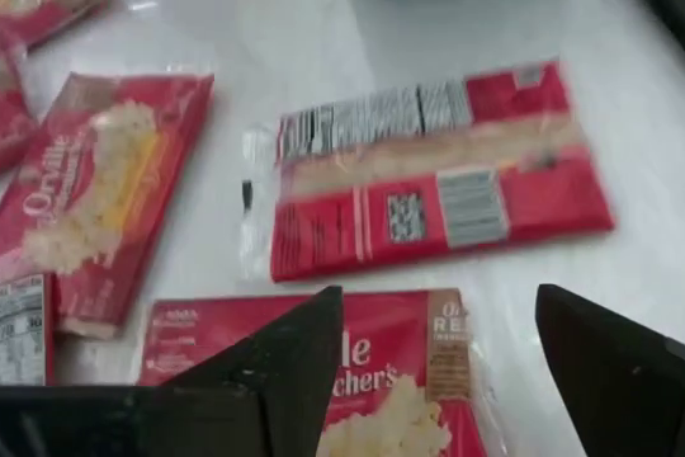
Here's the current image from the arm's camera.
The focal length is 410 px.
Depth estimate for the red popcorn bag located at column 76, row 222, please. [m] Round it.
It's roughly 0.22 meters from the lens.

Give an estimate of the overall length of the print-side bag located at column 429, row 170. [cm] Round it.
17 centimeters or so.

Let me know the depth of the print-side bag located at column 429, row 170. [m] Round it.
I'd estimate 0.19 meters.

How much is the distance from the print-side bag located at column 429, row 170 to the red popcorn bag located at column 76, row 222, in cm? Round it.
Just about 19 centimeters.

